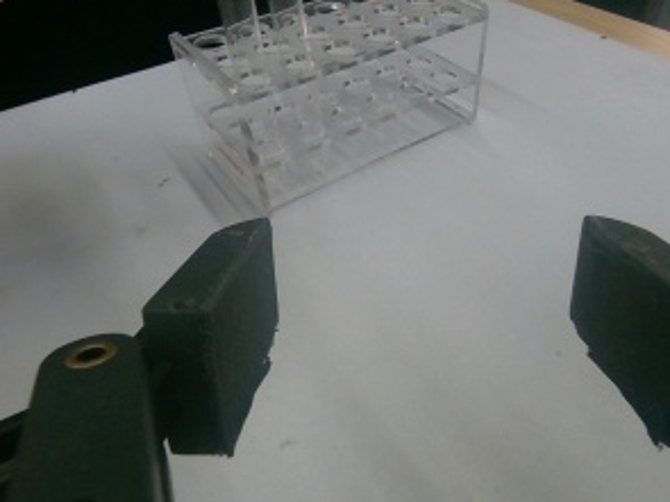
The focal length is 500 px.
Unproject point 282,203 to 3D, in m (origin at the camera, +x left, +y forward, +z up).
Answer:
(0.028, 0.277, 0.026)

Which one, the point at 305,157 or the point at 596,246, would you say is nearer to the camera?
the point at 596,246

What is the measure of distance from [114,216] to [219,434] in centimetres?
23.6

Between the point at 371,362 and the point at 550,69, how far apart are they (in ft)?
0.94

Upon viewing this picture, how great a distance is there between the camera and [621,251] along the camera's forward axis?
3.18 inches

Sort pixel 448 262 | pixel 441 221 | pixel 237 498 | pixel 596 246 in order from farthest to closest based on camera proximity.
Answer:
pixel 441 221, pixel 448 262, pixel 237 498, pixel 596 246

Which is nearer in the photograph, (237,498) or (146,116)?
(237,498)

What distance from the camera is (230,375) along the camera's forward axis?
0.08m

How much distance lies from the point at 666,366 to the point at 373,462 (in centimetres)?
12.3

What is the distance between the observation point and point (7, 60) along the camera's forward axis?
0.43 m

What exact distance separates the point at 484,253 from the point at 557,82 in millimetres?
187

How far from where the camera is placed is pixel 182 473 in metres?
0.18

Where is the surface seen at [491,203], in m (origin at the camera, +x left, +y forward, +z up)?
(-0.085, 0.261, 0.026)

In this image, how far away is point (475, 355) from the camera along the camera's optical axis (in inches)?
7.77

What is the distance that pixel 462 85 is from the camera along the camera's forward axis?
0.29 meters

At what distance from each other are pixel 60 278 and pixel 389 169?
180mm

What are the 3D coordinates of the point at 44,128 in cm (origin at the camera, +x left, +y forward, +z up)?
(19.5, 35.8, 8.3)

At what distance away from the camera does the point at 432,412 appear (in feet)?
0.60

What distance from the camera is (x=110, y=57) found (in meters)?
0.46

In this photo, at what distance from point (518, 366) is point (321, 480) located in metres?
0.09

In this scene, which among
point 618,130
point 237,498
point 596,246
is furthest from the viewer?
point 618,130

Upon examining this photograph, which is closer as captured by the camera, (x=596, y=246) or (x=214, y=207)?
(x=596, y=246)

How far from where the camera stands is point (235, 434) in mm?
81
